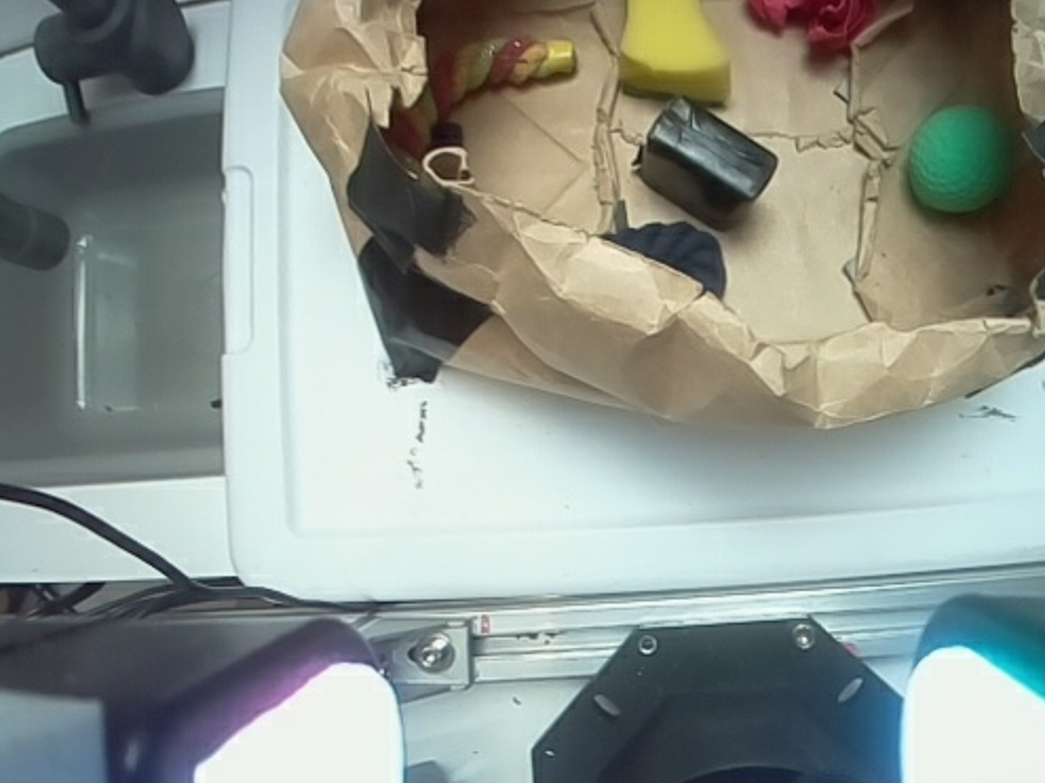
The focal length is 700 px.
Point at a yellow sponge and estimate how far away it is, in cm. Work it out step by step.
Position in the image: (672, 51)
Endpoints: (625, 25), (710, 25)
Size in the image = 710 - 625 = 85 px
Real size: about 3.4 cm
Depth = focal length * real size / size in the image = 700 * 3.4 / 85 = 28.0 cm
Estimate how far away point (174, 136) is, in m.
0.332
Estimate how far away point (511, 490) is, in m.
0.286
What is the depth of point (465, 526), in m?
0.285
